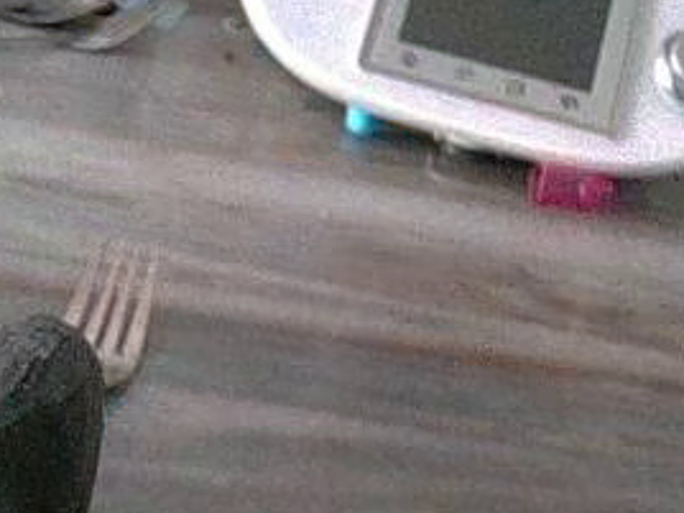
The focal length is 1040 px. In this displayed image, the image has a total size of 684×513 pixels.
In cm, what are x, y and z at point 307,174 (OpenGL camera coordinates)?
(-1.5, 3.3, -42.4)

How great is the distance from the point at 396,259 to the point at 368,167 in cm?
8.7

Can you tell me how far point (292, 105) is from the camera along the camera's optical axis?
1.635 ft

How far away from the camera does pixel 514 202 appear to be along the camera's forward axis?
0.46m

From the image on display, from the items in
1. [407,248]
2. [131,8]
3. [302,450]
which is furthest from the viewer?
[131,8]

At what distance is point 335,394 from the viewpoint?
0.28 meters

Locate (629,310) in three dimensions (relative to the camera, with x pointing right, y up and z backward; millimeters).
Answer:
(106, -20, -382)

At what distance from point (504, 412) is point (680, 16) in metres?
0.27

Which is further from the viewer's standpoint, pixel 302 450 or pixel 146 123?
pixel 146 123

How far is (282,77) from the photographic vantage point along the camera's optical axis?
0.53 meters

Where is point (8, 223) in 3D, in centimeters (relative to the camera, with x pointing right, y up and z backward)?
(-10.5, 1.0, -32.2)

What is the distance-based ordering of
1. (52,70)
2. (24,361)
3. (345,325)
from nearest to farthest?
1. (24,361)
2. (345,325)
3. (52,70)

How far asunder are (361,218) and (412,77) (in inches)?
3.75

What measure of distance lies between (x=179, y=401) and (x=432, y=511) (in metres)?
0.07

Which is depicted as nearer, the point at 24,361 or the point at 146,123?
the point at 24,361

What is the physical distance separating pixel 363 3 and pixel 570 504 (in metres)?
0.28

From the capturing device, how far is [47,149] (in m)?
0.38

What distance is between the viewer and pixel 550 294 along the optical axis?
37.6 centimetres

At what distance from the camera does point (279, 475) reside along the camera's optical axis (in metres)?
0.24

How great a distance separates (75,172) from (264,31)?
0.14 meters

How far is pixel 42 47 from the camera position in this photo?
481 millimetres

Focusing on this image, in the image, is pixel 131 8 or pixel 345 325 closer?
pixel 345 325

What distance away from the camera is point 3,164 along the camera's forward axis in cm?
36.1
